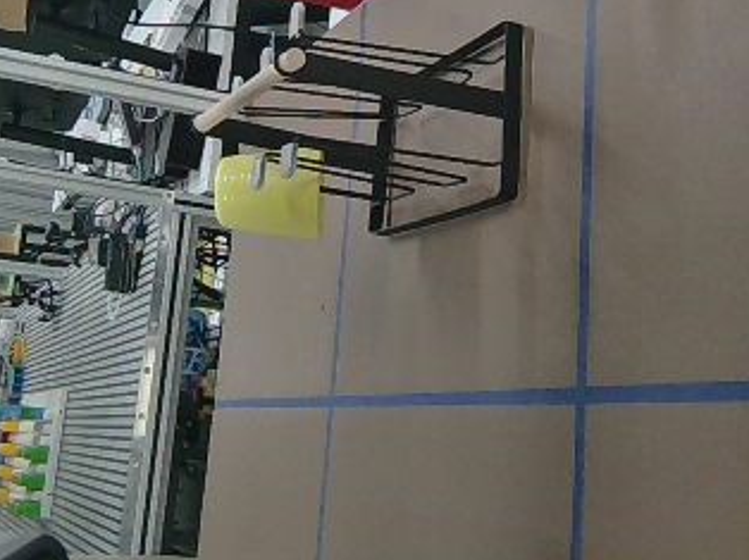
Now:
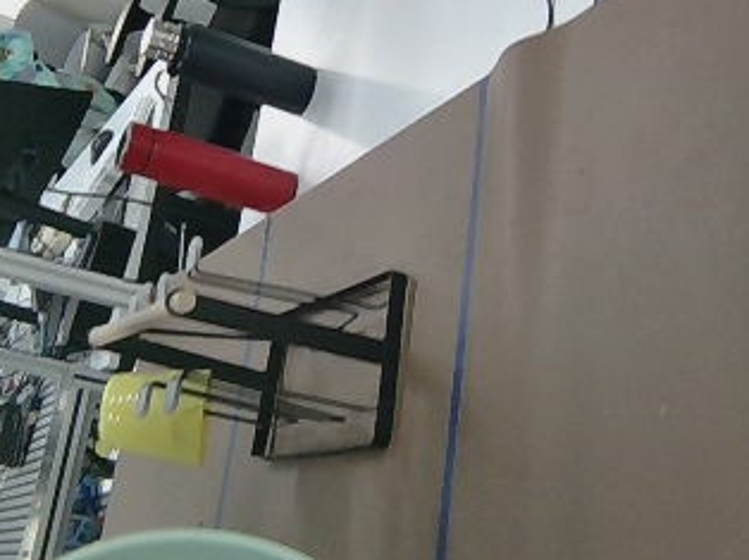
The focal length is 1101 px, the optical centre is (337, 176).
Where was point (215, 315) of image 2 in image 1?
[326, 75]
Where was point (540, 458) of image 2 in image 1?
[687, 176]
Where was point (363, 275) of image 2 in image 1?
[474, 32]
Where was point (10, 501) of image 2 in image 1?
[126, 325]
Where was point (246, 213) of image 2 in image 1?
[335, 12]
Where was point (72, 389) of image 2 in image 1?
[175, 215]
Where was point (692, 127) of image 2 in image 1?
out of view
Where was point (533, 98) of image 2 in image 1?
out of view
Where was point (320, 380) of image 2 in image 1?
[437, 147]
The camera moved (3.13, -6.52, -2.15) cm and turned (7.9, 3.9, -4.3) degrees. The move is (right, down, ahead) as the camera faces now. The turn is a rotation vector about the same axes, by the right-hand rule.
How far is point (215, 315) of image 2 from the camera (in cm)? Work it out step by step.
Match in image 1: (326, 75)
Lens distortion: small
Without the rotation = (326, 75) rotated by (-7.9, -3.9, 4.3) degrees = (253, 224)
Shift in y = 224 - 315 = -91 px
Pixels from centre = 224 - 176 = 48 px
Depth = (focal length * move down - pixels from centre * move ahead) / shift = (1101 * (-6.52) - 48 * (-2.15)) / (-91) = (-7178.52 - (-103.2)) / (-91) = -7075.32 / (-91) = 77.8 cm
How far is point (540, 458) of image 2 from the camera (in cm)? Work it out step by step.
Match in image 1: (687, 176)
Lens distortion: small
Without the rotation = (687, 176) rotated by (-7.9, -3.9, 4.3) degrees = (603, 351)
Shift in y = 351 - 458 = -107 px
Pixels from centre = 351 - 176 = 175 px
Depth = (focal length * move down - pixels from centre * move ahead) / shift = (1101 * (-6.52) - 175 * (-2.15)) / (-107) = (-7178.52 - (-376.25)) / (-107) = -6802.27 / (-107) = 63.6 cm
